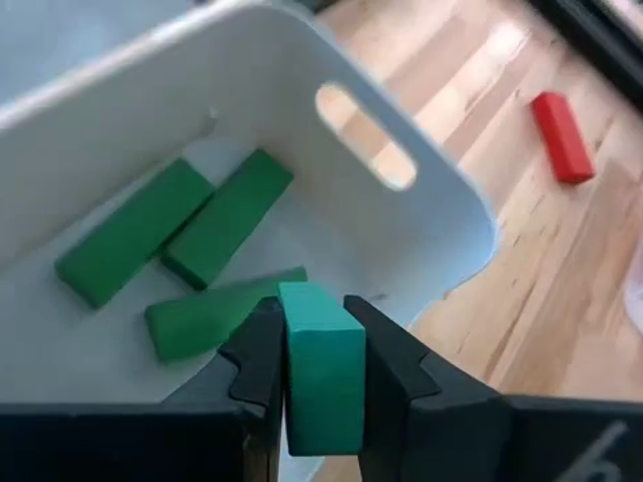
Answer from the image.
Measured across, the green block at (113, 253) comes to 2.4 cm.
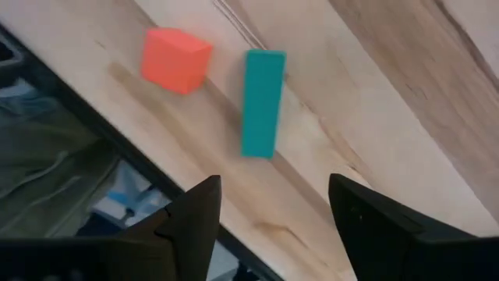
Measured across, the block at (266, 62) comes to 2.4 cm.
